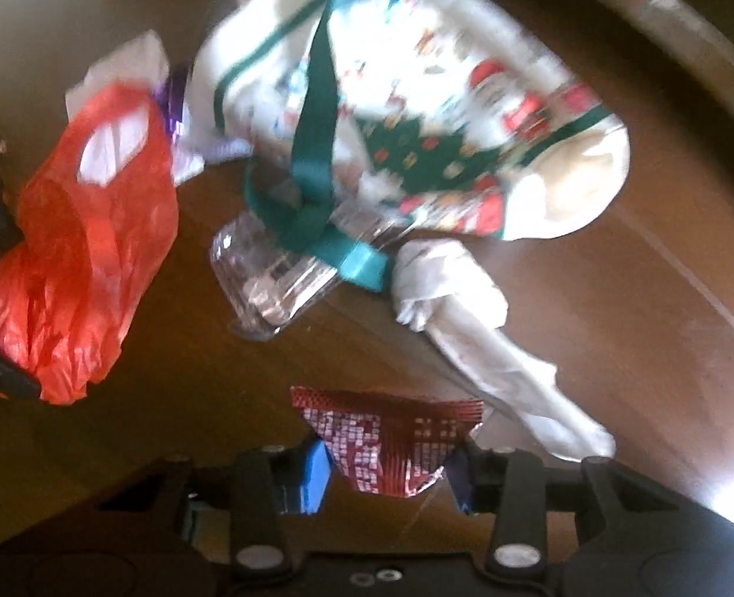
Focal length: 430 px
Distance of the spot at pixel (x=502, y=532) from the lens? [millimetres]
60 millimetres
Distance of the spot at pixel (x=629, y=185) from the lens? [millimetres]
227 millimetres
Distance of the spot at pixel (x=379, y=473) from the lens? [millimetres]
112 millimetres
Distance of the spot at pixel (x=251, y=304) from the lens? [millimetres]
225 millimetres
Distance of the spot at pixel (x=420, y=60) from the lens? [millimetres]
171 millimetres
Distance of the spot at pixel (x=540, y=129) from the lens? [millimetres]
177 millimetres
